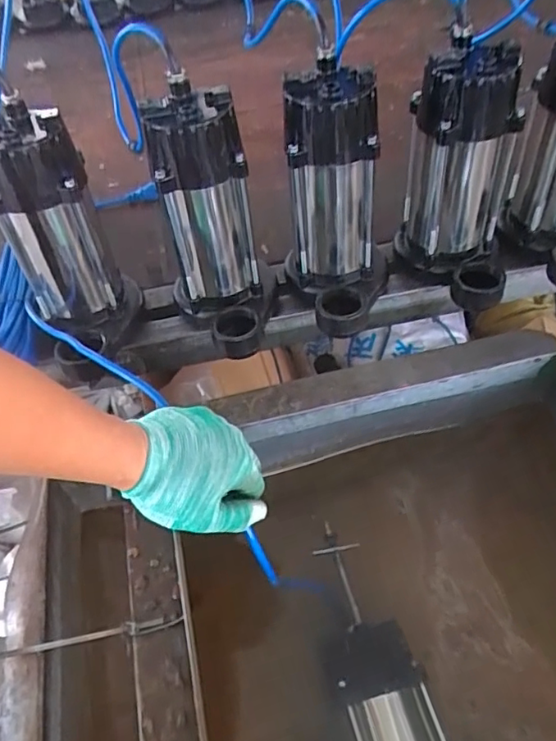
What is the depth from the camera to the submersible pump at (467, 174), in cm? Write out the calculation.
Edge pixels: (503, 40), (471, 313)
Real size across the view ≈ 29.1 cm
Size in the image = sqrt((503 - 471)^2 + (313 - 40)^2) = 275 px
Focal length ≈ 550 px
Distance from the camera = focal length * real size / size in the image = 550 * 29.1 / 275 = 58.2 cm
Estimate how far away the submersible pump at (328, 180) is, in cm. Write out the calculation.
Edge pixels: (331, 56), (337, 338)
Real size across the view ≈ 29.5 cm
Size in the image = sqrt((337 - 331)^2 + (338 - 56)^2) = 282 px
Distance from the camera = focal length * real size / size in the image = 550 * 29.5 / 282 = 57.5 cm
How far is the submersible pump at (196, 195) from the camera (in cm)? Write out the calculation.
Edge pixels: (180, 70), (236, 357)
Real size across the view ≈ 30.0 cm
Size in the image = sqrt((236 - 180)^2 + (357 - 70)^2) = 292 px
Distance from the camera = focal length * real size / size in the image = 550 * 30.0 / 292 = 56.5 cm
